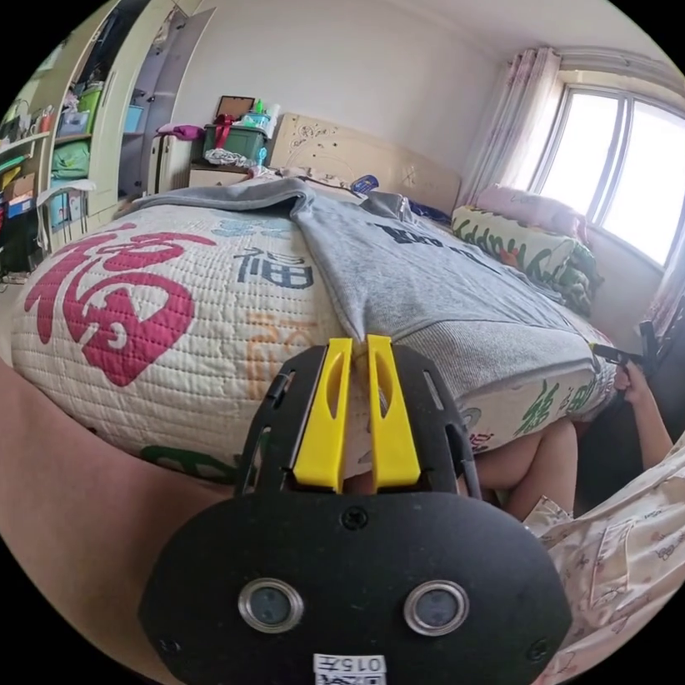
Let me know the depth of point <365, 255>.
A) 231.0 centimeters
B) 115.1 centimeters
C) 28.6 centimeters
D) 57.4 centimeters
C)
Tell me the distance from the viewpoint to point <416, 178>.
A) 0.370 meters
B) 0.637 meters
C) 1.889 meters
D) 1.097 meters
C)
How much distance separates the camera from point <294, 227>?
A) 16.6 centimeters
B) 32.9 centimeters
B)
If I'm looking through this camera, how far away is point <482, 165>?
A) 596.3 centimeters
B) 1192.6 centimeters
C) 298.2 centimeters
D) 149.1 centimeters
D)
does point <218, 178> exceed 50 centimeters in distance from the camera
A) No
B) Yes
B)
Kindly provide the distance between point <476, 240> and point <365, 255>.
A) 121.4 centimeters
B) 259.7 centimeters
A)
